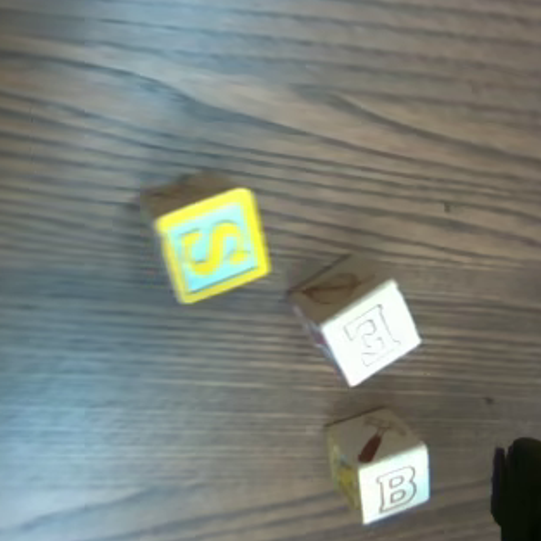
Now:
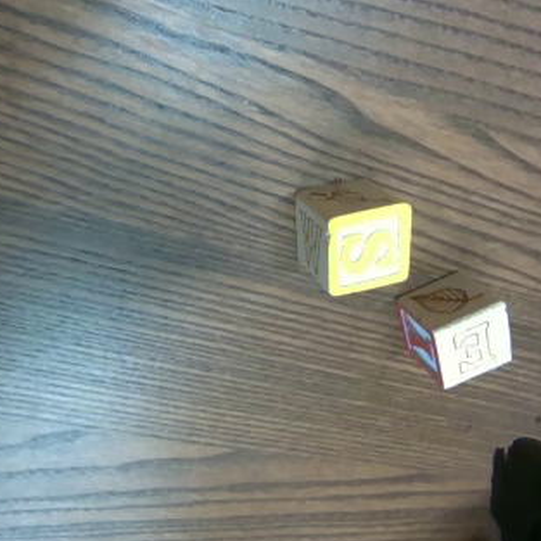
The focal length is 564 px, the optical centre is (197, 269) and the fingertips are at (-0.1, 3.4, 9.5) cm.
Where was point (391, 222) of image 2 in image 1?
[231, 211]
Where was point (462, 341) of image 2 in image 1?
[356, 330]
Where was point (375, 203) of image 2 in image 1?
[211, 193]
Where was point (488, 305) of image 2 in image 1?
[376, 286]
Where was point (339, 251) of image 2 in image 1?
[178, 252]
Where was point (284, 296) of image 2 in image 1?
[159, 312]
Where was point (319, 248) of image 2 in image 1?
[162, 253]
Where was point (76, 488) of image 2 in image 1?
out of view
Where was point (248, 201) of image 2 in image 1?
[86, 215]
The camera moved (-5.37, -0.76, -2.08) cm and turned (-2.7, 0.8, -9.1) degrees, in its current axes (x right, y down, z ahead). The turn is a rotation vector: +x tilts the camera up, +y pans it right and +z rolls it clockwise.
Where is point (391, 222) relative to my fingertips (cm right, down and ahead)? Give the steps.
Match in image 1: (231, 211)
Lens distortion: small
Corrected for the turn = (231, 211) rotated by (2.7, -0.8, 9.1) degrees = (234, 190)
Shift in x = 234 - 391 = -157 px
Pixels from centre = 234 - 197 = 37 px
Depth = (focal length * move right - pixels from centre * move ahead) / shift = (564 * (-5.37) - 37 * (-2.08)) / (-157) = (-3028.68 - (-76.96)) / (-157) = -2951.72 / (-157) = 18.8 cm
Right of the camera = (x - centre x) * depth / focal length = (391 - 197) * 18.8 / 564 = 6.5 cm
Down from the camera = (y - centre y) * depth / focal length = (222 - 269) * 18.8 / 564 = -1.6 cm
Offset = (right, down, depth) - fingertips = (6.5, -1.6, 18.8) - (-0.1, 3.4, 9.5) = (6.6, -5.0, 9.3) cm
Between the fingers? no
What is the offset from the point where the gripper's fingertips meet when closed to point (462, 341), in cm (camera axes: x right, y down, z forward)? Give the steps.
Match in image 1: (356, 330)
Lens distortion: small
Corrected for the turn = (356, 330) rotated by (2.7, -0.8, 9.1) degrees = (337, 327)
Shift in x = 337 - 462 = -125 px
Pixels from centre = 337 - 197 = 140 px
Depth = (focal length * move right - pixels from centre * move ahead) / shift = (564 * (-5.37) - 140 * (-2.08)) / (-125) = (-3028.68 - (-291.2)) / (-125) = -2737.48 / (-125) = 21.9 cm
Right of the camera = (x - centre x) * depth / focal length = (462 - 197) * 21.9 / 564 = 10.3 cm
Down from the camera = (y - centre y) * depth / focal length = (341 - 269) * 21.9 / 564 = 2.8 cm
Offset = (right, down, depth) - fingertips = (10.3, 2.8, 21.9) - (-0.1, 3.4, 9.5) = (10.4, -0.6, 12.4) cm
Between the fingers? no
